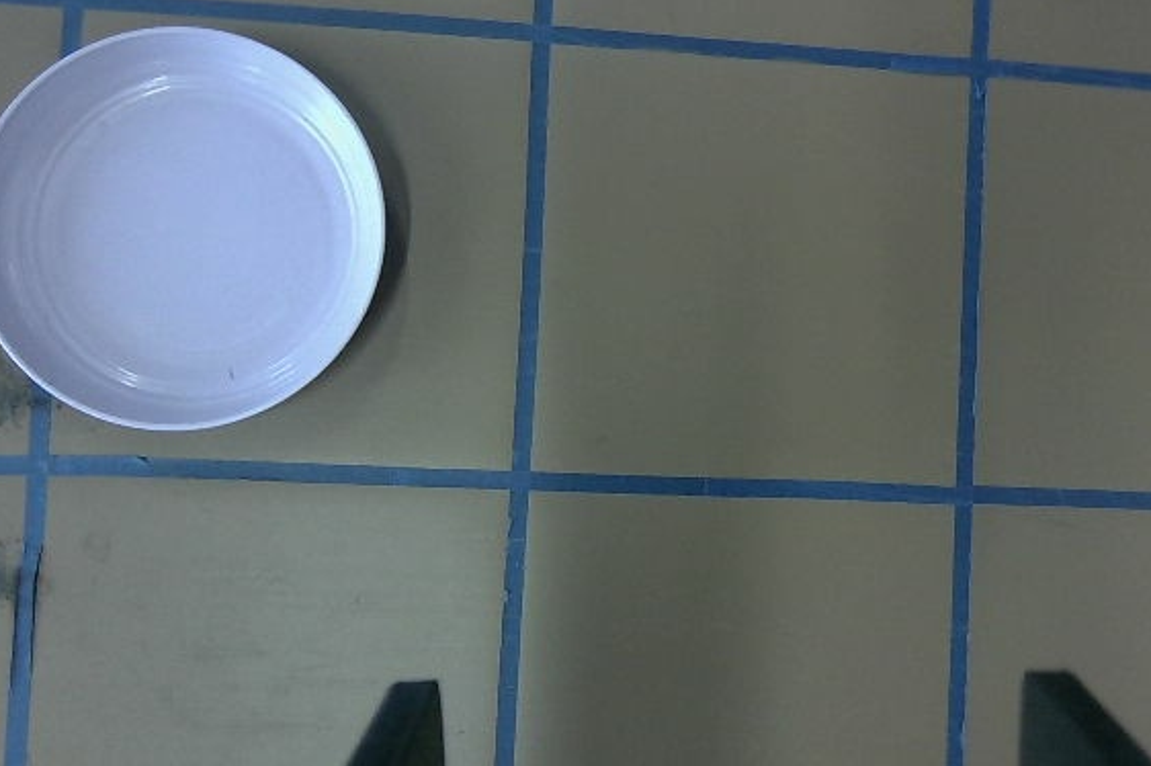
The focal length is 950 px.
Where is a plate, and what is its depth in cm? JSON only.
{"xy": [187, 214], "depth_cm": 48.0}
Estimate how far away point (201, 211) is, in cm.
48.1
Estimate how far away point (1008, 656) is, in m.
0.51
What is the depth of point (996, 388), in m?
0.52
